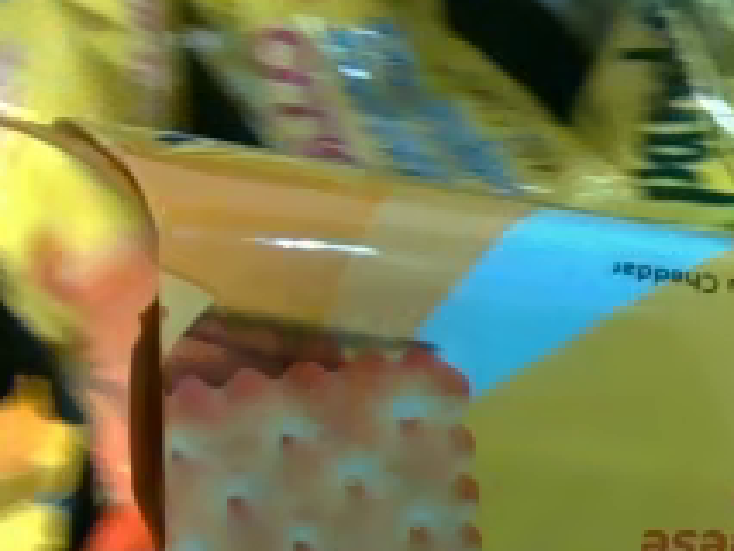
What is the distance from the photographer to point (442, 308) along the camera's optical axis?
0.067 meters

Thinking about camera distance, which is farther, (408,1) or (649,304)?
(408,1)

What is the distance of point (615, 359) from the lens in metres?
0.066

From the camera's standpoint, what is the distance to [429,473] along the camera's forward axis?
6.8 cm

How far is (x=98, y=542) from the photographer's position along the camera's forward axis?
0.550ft

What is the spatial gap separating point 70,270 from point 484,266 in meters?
0.102

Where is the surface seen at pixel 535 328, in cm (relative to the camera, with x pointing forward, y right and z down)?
(6.7, 1.0, 0.3)

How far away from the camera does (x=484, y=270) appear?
67 mm

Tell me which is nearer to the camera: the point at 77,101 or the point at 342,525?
the point at 342,525

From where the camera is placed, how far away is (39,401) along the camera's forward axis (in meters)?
0.164

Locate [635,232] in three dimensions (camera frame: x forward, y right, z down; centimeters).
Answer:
(6.7, 1.6, -0.3)

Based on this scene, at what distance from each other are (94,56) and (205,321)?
10.5 centimetres

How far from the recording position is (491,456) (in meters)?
0.067

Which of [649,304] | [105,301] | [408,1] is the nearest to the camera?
[649,304]

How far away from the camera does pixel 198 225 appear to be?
0.222ft

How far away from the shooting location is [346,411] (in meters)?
0.068

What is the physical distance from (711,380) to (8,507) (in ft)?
0.385

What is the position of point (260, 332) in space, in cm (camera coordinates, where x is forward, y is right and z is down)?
(6.8, -0.6, 0.3)

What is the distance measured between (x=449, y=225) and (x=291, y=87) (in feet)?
0.328

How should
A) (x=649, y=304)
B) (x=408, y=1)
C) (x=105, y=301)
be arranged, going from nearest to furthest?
(x=649, y=304), (x=105, y=301), (x=408, y=1)

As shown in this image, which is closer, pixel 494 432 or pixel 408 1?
pixel 494 432

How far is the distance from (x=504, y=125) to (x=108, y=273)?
0.192 feet
